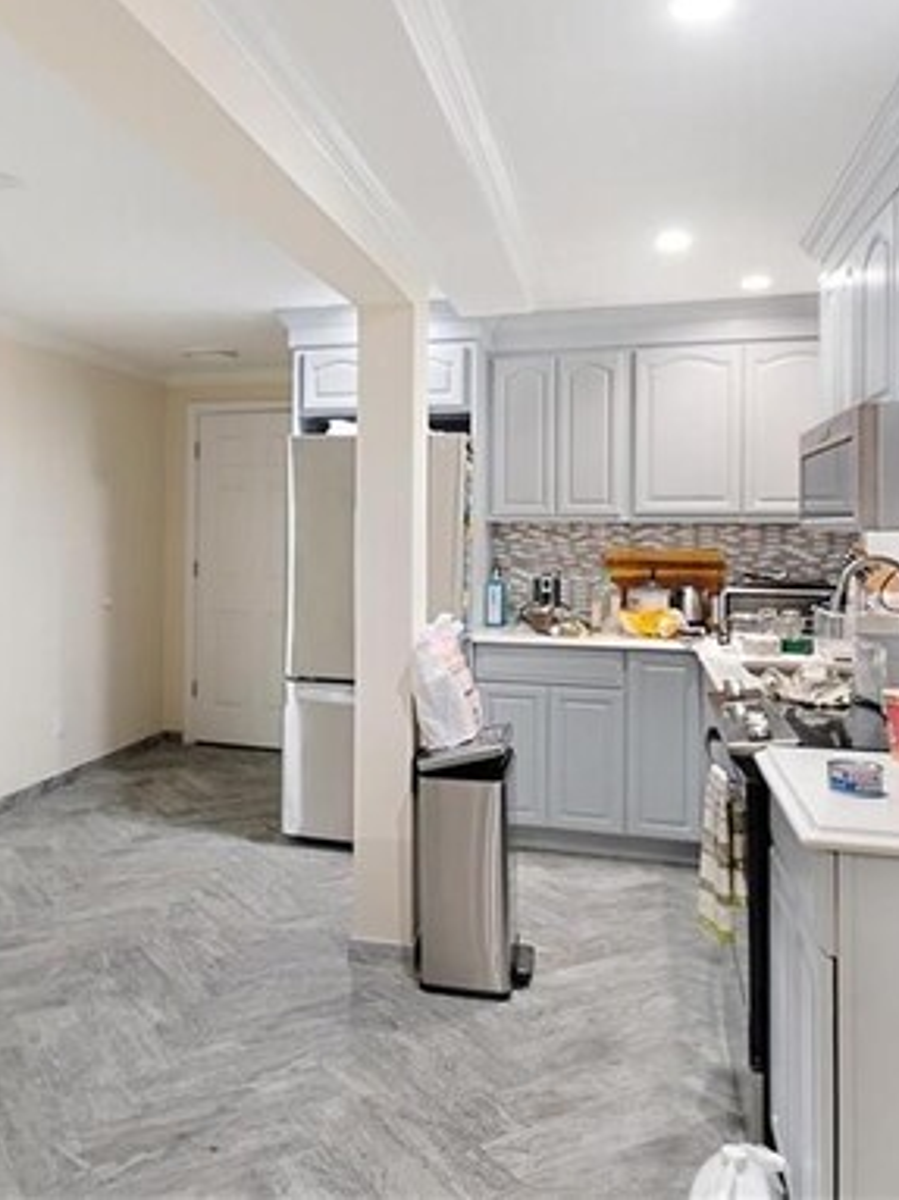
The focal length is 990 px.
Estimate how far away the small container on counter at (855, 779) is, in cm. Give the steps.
Edge pixels: (826, 773), (884, 781)
True size ≈ 10.3 cm
Apparent size = √((884 − 826)² + (781 − 773)²) = 59 px
Distance = focal length × true size ÷ apparent size = 990 × 10.3 ÷ 59 = 172.8 cm
